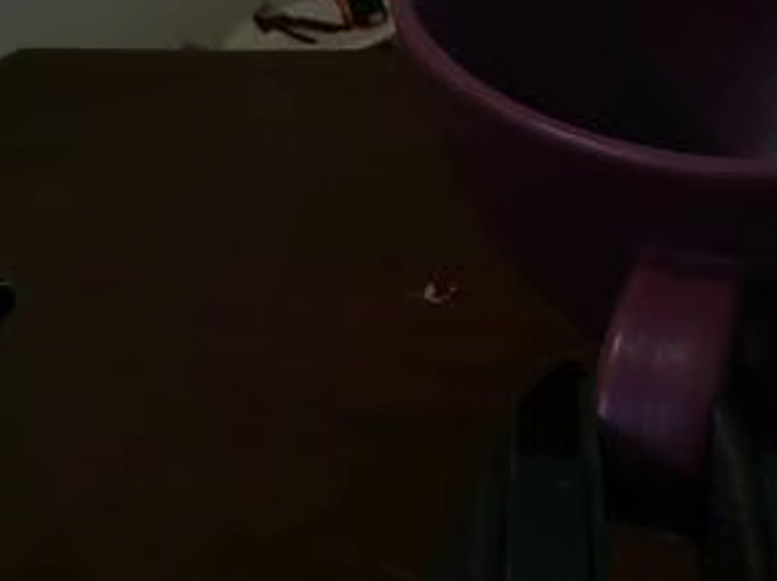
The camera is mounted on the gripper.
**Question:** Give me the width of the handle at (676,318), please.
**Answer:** Just about 0.4 inches.

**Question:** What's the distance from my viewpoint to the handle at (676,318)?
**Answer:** Somewhere near 3.9 inches.

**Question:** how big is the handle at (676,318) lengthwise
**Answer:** around 1.0 inches

